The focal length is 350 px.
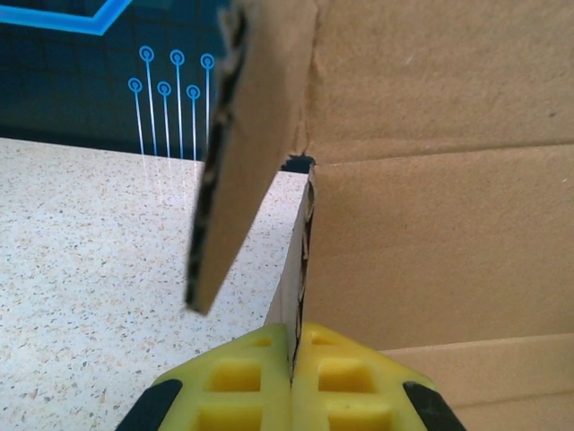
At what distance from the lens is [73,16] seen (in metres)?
0.397

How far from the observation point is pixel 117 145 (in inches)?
19.07

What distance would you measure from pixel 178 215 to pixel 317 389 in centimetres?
33.4

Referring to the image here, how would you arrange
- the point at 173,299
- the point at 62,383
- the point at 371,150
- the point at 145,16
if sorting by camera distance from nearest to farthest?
the point at 371,150, the point at 62,383, the point at 173,299, the point at 145,16

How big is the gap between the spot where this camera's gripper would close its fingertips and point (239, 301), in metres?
0.201

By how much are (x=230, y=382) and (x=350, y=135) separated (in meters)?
0.058

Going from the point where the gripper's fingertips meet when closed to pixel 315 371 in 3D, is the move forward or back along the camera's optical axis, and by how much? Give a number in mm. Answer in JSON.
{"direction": "back", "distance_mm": 27}

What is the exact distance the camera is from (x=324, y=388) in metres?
0.068

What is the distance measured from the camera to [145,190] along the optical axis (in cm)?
40.1

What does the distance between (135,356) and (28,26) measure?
41.0 cm

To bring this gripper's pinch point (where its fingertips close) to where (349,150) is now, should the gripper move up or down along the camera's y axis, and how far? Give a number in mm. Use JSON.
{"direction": "up", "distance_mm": 49}

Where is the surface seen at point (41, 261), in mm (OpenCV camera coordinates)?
(-210, 40, 296)

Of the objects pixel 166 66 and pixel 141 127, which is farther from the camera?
pixel 141 127

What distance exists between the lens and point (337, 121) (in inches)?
2.91

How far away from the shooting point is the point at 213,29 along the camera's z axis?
15.79 inches

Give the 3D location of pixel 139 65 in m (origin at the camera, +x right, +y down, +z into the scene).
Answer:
(-0.181, -0.183, 0.425)

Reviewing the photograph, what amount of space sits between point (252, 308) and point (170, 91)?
306mm

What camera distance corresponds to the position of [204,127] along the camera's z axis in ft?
1.530

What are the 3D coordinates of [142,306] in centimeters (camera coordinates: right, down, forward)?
(-11.3, 7.1, 27.1)

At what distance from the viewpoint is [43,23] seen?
402 mm

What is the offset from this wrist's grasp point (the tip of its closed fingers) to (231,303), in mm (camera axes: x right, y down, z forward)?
(-46, 37, 192)

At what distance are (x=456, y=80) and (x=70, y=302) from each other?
296mm

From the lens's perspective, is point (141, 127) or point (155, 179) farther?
point (141, 127)

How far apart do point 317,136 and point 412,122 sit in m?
0.022

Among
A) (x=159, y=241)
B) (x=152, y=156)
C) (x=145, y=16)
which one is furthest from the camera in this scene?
(x=152, y=156)

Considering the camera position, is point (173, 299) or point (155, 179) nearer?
point (173, 299)

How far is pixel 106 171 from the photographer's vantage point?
1.387 ft
